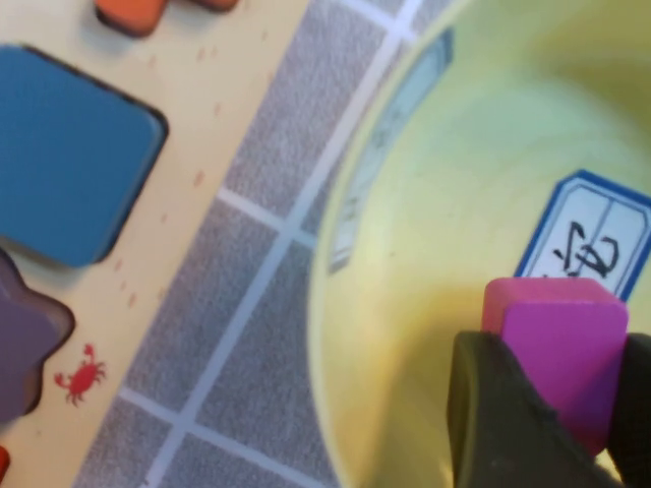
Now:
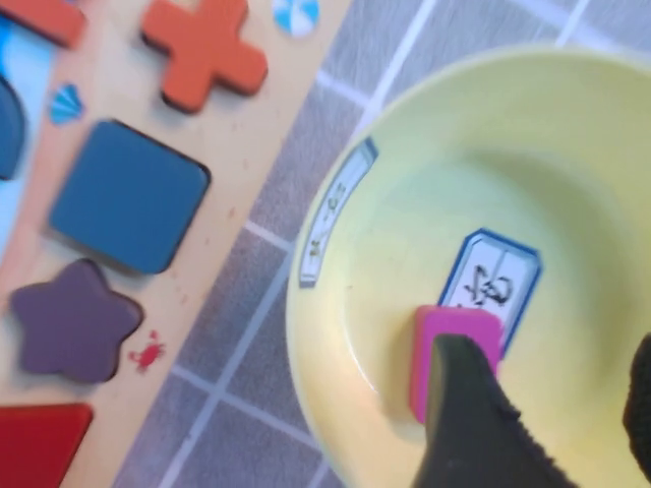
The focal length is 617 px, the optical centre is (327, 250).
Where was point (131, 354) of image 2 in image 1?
[58, 377]
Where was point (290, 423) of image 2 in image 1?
[284, 462]
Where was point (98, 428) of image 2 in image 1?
[17, 477]
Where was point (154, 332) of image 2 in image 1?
[89, 347]
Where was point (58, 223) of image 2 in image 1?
out of view
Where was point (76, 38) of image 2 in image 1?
out of view
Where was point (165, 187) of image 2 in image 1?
[102, 140]
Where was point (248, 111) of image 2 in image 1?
[221, 32]
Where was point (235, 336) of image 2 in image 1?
[207, 346]
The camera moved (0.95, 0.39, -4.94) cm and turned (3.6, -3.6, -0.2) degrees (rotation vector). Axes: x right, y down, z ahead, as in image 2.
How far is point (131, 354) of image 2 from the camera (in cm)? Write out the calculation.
In image 1: (58, 377)
Lens distortion: small
With the camera's turn undone = (58, 377) rotated by (-3.6, 3.6, 0.2) degrees = (99, 413)
Parallax in y = 413 - 354 = 59 px
Pixels from centre = 413 - 250 = 163 px
Depth = (focal length × move down - pixels from centre × move ahead) / parallax = (617 × 0.39 - 163 × (-4.94)) / 59 = (240.63 - (-805.22)) / 59 = 1045.85 / 59 = 17.7 cm
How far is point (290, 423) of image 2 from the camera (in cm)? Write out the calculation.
In image 1: (284, 462)
Lens distortion: small
With the camera's turn undone = (284, 462) rotated by (-3.6, 3.6, 0.2) degrees = (321, 506)
Parallax in y = 506 - 423 = 83 px
Pixels from centre = 506 - 250 = 256 px
Depth = (focal length × move down - pixels from centre × move ahead) / parallax = (617 × 0.39 - 256 × (-4.94)) / 83 = (240.63 - (-1264.64)) / 83 = 1505.27 / 83 = 18.1 cm
